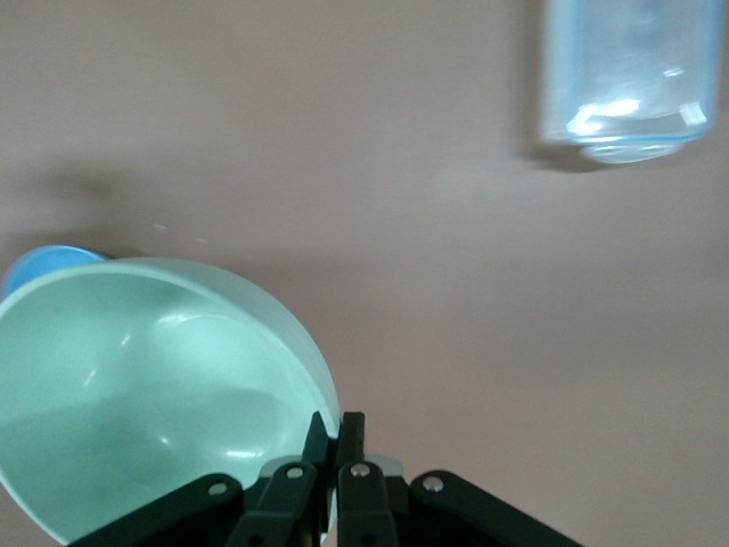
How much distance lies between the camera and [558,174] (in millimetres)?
476

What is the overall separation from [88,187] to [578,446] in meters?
0.64

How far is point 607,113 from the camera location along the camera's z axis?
0.40 m

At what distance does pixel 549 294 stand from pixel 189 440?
414 millimetres

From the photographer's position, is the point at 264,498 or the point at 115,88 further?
the point at 115,88

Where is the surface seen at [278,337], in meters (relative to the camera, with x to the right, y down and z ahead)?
(-0.028, 0.020, 0.138)

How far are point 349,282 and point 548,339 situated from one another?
237mm

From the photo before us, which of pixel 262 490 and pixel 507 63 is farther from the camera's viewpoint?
pixel 507 63

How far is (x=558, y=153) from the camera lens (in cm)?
47.3

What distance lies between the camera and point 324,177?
0.48 m

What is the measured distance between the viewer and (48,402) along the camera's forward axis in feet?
0.55

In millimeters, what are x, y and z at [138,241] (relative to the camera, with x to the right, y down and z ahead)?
(-257, -38, 492)

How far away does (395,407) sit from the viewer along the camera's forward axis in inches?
20.33

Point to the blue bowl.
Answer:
(47, 267)

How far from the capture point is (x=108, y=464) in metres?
0.18

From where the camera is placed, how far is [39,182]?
19.01 inches

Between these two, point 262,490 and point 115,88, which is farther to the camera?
point 115,88

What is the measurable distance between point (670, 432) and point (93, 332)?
1.973 ft
